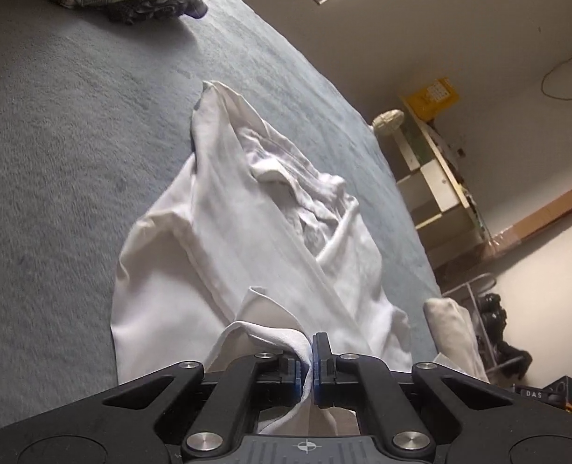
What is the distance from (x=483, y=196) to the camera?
1752 millimetres

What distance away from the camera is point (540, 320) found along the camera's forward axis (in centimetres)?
131.6

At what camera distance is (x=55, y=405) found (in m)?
0.124

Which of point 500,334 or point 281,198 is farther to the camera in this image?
point 500,334

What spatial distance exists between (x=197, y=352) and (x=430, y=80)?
6.588 feet

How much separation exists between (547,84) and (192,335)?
8.283 feet

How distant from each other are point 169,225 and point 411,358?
15.44 inches

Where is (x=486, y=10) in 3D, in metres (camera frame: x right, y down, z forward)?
(1.045, -1.231, 1.384)

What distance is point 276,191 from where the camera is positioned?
386mm

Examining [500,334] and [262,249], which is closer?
[262,249]

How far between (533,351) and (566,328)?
0.658 feet

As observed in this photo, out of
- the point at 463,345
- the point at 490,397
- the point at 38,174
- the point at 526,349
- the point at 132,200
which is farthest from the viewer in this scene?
the point at 526,349

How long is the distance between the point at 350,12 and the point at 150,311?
1700 mm

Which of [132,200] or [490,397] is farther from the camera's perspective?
[132,200]

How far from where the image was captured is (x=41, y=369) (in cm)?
12.8

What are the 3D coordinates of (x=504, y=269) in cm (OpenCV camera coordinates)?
(111.6, 17.5, 153.9)

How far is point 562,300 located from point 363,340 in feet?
5.108

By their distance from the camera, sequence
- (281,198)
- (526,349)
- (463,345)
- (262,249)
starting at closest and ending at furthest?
(262,249) → (281,198) → (463,345) → (526,349)

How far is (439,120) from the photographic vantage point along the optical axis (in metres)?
1.870

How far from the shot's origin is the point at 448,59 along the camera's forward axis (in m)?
1.645

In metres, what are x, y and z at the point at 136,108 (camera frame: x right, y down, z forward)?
(-0.131, -0.110, 0.275)

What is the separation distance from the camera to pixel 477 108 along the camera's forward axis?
1.904m

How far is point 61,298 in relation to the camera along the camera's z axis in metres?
0.156
